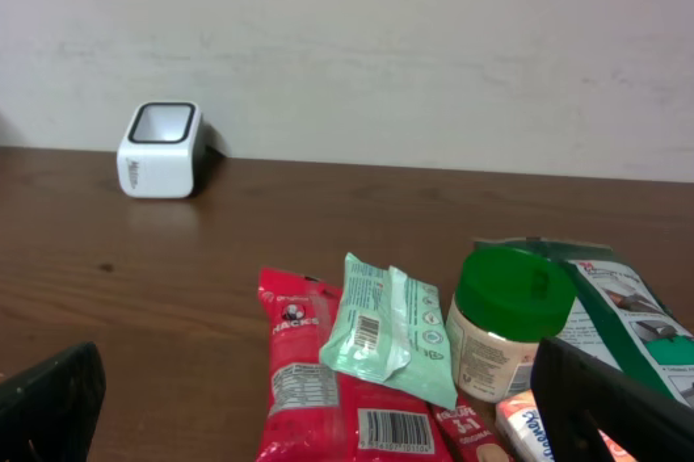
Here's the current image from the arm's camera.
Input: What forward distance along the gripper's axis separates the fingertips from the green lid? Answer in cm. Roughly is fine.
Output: 14
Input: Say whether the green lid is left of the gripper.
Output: No.
